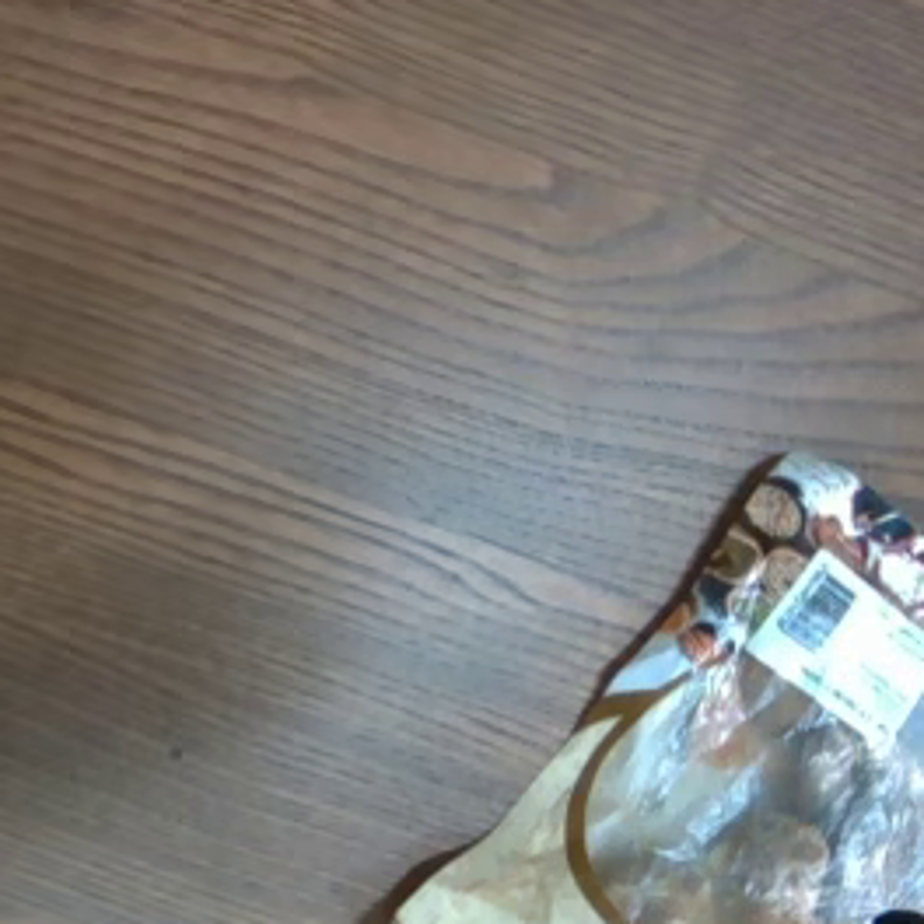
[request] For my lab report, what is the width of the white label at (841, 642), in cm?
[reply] 5.0 cm
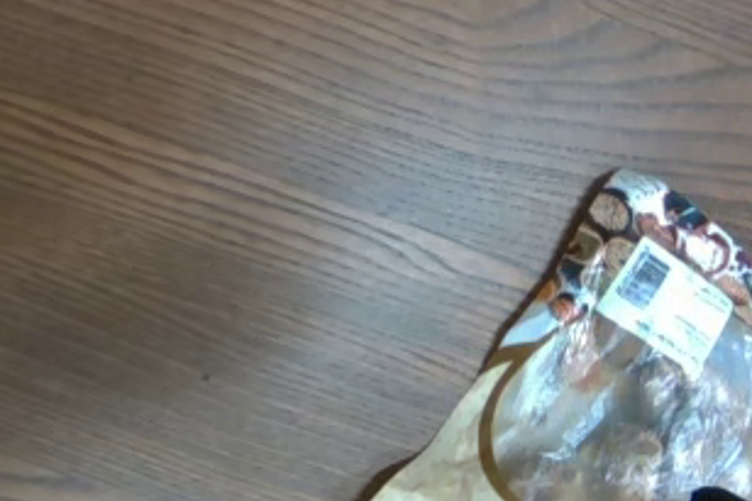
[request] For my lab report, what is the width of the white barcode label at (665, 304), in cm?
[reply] 4.9 cm
